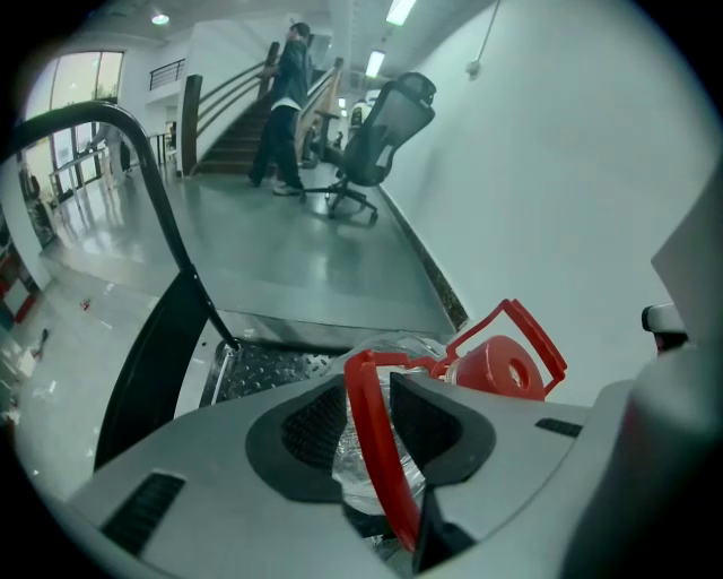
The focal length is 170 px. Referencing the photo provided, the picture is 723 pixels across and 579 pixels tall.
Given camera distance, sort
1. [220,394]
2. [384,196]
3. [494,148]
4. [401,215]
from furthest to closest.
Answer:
1. [384,196]
2. [401,215]
3. [494,148]
4. [220,394]

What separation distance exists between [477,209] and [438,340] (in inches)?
23.43

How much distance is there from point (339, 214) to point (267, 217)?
0.53 meters

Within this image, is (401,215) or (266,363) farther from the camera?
(401,215)

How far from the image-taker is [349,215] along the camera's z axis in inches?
50.81

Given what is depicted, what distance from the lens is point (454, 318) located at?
694 millimetres

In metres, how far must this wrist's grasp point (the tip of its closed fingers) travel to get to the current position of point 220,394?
0.56

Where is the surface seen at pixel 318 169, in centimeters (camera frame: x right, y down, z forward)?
(-86.2, -208.4, 256.6)

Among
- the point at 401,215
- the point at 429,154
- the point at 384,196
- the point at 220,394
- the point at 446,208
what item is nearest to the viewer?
the point at 220,394

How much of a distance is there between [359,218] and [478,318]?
1080 mm

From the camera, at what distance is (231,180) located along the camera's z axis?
136.3 cm

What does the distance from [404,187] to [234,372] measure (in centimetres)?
173.1

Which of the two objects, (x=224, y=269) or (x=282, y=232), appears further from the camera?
(x=282, y=232)

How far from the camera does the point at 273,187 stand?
140.5 centimetres

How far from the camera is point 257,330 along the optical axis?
516mm

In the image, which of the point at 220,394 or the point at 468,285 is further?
the point at 468,285

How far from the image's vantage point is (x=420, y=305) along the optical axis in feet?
2.43

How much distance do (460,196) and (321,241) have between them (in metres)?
0.77

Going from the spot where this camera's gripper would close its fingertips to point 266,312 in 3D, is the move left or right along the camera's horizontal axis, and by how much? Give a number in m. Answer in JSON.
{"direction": "left", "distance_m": 0.325}

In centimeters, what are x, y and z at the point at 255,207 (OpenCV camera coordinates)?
(-78.4, -57.4, 101.7)

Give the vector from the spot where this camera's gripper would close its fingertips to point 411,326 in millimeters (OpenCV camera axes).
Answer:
(159, 87, 526)

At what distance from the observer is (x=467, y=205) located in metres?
0.70

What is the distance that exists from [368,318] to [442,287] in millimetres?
427

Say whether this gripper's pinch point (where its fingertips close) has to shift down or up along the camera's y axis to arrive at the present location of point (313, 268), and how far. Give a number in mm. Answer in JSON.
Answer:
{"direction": "up", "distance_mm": 144}

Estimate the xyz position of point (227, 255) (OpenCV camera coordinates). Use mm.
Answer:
(-624, -153, 635)

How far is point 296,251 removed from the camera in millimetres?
782

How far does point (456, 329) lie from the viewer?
669 mm
